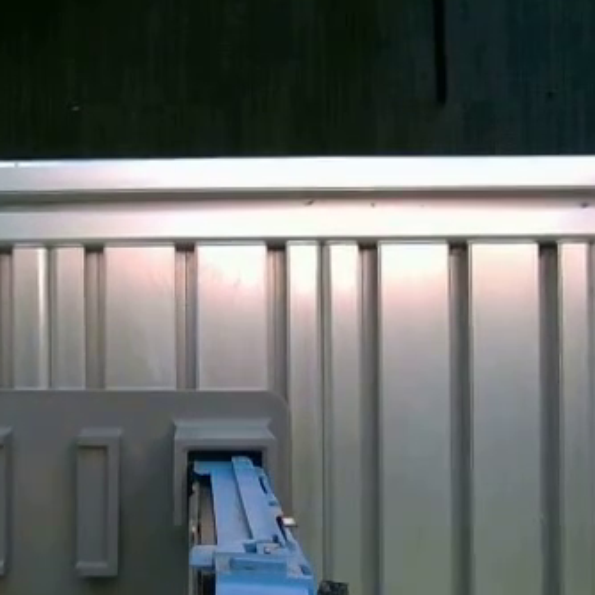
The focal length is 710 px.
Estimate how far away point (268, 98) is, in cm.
113.5
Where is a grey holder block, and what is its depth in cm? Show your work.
Location: (98, 442)
Opposite edges: (97, 428), (97, 576)
Span in the image = 576 - 428 = 148 px
Physical span ~ 6.0 cm
Depth = focal length * physical span / span in the image = 710 * 6.0 / 148 = 28.8 cm
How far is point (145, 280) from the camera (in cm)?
30.7
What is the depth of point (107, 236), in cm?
30.7
